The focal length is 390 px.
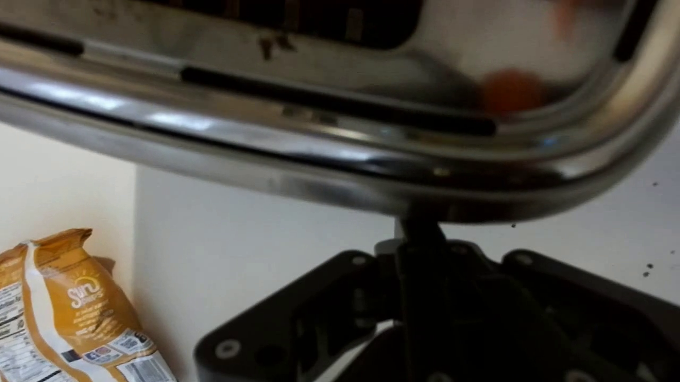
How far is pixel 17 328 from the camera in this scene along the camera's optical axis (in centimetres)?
27.7

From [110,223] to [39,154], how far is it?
7.3 centimetres

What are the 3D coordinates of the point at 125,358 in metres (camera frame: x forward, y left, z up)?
(0.284, 0.157, -0.121)

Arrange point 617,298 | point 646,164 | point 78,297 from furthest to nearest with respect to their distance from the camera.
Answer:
point 78,297 > point 646,164 > point 617,298

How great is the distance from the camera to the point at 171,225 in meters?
0.280

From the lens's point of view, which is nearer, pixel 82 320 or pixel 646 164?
pixel 646 164

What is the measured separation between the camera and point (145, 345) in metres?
0.282

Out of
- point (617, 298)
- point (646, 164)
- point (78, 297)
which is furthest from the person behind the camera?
point (78, 297)

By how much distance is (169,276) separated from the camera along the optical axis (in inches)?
11.26

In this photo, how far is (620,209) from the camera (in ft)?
0.766

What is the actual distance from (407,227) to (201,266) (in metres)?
0.188

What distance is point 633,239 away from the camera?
234 mm

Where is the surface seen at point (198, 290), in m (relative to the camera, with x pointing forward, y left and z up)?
(0.284, 0.105, -0.071)

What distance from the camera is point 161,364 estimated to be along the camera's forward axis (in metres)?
0.289

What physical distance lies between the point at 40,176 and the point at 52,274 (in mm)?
77

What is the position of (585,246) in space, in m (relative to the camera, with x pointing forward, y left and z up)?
(0.239, -0.149, -0.033)

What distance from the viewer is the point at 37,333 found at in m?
0.270

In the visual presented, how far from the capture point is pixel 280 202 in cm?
26.5

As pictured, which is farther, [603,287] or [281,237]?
[281,237]

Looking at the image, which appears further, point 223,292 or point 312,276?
point 223,292

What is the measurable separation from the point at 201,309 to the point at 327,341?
0.203 metres

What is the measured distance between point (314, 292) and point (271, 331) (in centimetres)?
1.8

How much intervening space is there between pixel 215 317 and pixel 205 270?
36 mm
